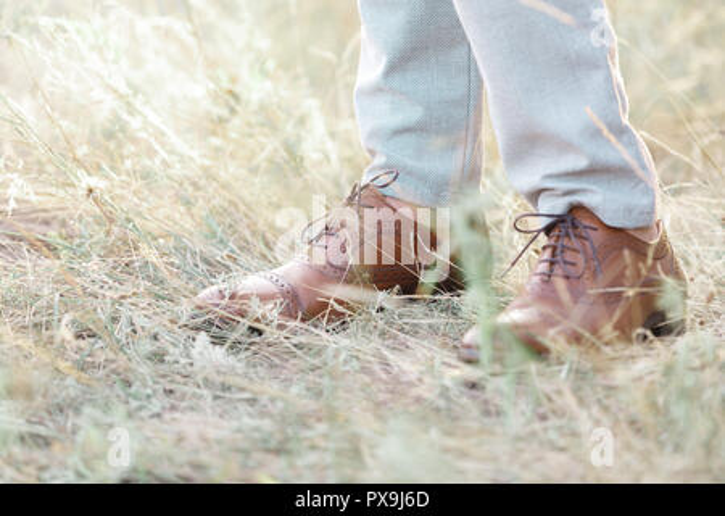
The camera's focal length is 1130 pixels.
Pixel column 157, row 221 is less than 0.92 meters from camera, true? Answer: No.
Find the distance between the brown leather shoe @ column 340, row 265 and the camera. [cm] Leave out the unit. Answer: 115.8
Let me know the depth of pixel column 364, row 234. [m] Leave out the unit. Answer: 1.165
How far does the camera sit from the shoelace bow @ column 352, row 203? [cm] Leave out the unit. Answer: 118.3
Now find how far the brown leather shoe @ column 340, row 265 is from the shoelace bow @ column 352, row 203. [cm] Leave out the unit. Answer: 7.0
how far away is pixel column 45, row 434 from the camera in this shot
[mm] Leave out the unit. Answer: 930
